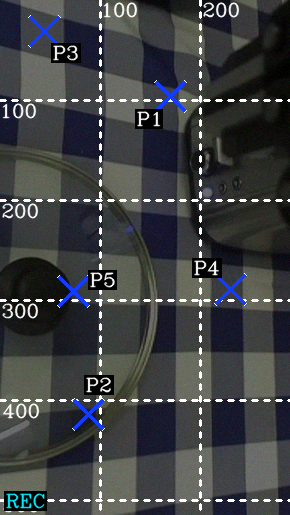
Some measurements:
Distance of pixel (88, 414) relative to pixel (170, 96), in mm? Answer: The distance from pixel (170, 96) to pixel (88, 414) is 305 mm.
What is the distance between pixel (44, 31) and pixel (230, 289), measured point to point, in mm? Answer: The straight-line distance between pixel (44, 31) and pixel (230, 289) is 297 mm.
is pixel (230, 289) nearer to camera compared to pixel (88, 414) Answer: Nope.
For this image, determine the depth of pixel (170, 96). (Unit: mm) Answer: The distance from the camera to pixel (170, 96) is 583 mm.
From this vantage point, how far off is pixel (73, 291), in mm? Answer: Pixel (73, 291) appears at a camera distance of 513 mm.
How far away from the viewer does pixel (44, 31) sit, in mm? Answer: Pixel (44, 31) appears at a camera distance of 524 mm.
